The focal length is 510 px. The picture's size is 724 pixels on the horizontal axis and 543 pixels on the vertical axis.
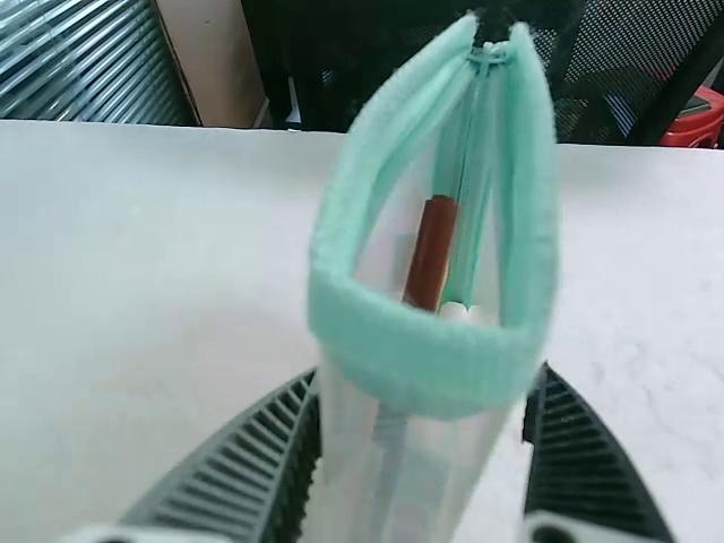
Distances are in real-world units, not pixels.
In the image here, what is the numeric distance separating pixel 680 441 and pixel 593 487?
0.219 metres

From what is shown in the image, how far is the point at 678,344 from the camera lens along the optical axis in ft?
0.978

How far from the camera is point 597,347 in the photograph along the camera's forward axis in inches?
11.59

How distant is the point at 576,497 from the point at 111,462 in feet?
0.740

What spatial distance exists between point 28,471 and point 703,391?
1.133ft

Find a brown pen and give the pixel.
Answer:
[430, 243]

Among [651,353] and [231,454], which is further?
[651,353]

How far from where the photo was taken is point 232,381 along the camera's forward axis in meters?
0.272

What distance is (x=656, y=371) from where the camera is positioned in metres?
0.286

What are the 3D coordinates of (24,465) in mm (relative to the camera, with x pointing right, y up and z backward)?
(-156, -94, -244)

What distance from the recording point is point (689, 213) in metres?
0.367

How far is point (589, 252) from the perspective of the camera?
34.0cm

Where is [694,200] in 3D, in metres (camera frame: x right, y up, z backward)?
(0.250, 0.049, -0.376)

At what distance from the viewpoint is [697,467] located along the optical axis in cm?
25.1

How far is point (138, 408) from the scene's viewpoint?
10.29 inches

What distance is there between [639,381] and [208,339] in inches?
9.40

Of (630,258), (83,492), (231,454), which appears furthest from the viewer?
(630,258)
